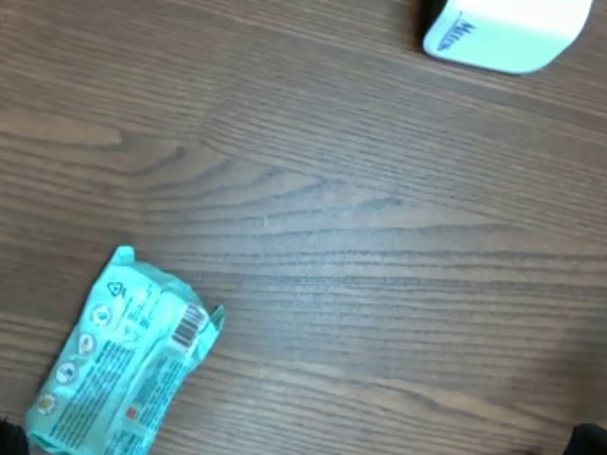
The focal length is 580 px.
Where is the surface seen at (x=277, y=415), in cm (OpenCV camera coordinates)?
(-1.6, 11.9, 36.0)

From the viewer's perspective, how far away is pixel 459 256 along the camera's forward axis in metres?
0.392

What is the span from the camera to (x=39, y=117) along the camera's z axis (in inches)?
13.64

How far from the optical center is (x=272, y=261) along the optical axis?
36.7 centimetres

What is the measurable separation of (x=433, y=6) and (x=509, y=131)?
0.101 meters

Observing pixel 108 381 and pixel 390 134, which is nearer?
pixel 108 381

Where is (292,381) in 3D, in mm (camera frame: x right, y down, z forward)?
(-7, 99, 363)

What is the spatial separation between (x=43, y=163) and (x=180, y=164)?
0.082 m

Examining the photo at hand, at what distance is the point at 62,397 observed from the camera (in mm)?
307

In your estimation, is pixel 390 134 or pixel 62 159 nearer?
pixel 62 159

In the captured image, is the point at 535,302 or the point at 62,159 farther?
the point at 535,302

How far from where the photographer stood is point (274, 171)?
372 millimetres

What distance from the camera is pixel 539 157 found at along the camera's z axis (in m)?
0.410

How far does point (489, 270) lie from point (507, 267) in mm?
14

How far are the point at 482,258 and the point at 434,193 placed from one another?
2.20 inches

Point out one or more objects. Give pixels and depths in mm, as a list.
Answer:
- teal packet [119,371]: 321 mm

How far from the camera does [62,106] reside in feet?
1.147

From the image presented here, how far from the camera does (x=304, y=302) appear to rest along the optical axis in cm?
36.9
